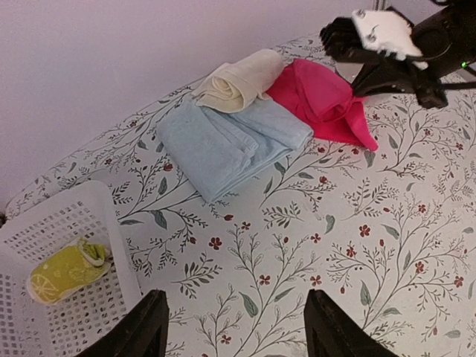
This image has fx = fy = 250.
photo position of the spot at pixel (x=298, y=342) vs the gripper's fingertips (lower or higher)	lower
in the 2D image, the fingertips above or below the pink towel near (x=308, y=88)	below
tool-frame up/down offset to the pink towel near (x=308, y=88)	4.9 cm up
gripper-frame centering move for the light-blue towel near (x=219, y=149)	2.6 cm left, 3.8 cm down
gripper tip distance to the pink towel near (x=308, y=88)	36.0 cm
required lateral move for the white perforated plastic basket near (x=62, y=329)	left
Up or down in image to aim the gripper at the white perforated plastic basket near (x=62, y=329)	down
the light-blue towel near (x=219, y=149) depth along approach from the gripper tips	28.9 cm
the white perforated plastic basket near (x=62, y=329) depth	26.4 cm
